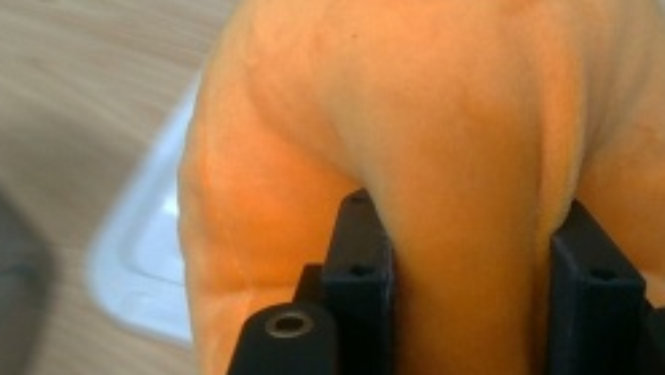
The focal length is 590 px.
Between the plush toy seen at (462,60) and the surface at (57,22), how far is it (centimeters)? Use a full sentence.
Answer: The vector from the surface at (57,22) to the plush toy seen at (462,60) has a length of 43.7 cm.
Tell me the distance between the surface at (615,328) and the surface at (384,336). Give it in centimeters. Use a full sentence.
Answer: The Euclidean distance from the surface at (615,328) to the surface at (384,336) measures 3.0 cm.
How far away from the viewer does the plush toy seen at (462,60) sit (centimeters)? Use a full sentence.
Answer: Looking through the camera, the plush toy seen at (462,60) is about 8.2 cm away.
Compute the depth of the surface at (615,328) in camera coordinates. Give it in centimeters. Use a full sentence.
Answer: The surface at (615,328) is at a depth of 7.2 cm.
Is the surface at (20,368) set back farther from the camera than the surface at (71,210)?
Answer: no
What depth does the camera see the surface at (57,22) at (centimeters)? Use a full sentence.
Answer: In camera coordinates, the surface at (57,22) has a depth of 44.9 cm.
